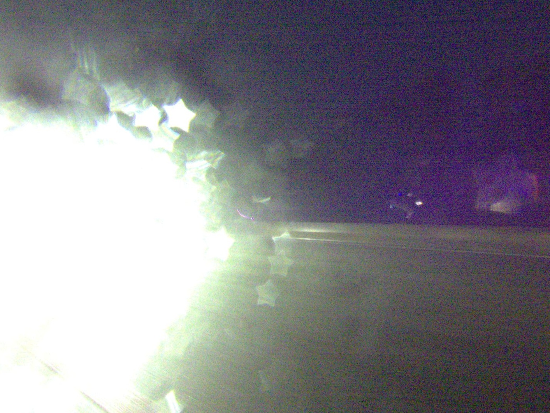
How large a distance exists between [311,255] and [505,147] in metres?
51.6

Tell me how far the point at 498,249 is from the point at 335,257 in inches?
210

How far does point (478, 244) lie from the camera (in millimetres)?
12465

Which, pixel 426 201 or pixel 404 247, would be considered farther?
pixel 426 201

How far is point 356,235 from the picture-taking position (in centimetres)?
1591

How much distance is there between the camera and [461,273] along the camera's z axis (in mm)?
8401

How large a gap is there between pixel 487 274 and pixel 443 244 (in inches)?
217

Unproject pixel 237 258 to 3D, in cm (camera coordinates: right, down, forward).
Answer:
(-111, 151, 1173)

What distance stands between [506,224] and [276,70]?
15.9 meters

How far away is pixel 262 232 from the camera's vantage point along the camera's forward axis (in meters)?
19.7

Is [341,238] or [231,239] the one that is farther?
[231,239]

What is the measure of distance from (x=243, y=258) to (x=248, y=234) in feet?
28.5

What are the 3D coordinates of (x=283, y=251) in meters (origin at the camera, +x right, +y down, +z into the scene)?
(0.30, 1.51, 13.57)

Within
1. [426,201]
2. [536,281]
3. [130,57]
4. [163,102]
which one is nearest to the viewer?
[130,57]

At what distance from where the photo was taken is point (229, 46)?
1387mm

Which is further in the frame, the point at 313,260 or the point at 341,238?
the point at 341,238

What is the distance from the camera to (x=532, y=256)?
35.4 feet

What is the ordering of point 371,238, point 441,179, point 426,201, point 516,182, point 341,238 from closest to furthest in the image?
1. point 371,238
2. point 341,238
3. point 516,182
4. point 441,179
5. point 426,201

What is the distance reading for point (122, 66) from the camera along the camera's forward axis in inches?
46.5

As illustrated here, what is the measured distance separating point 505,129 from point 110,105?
61394mm

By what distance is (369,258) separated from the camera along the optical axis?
10834 mm

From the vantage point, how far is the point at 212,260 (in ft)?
37.7

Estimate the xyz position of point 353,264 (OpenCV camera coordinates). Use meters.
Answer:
(2.04, 1.45, 9.97)
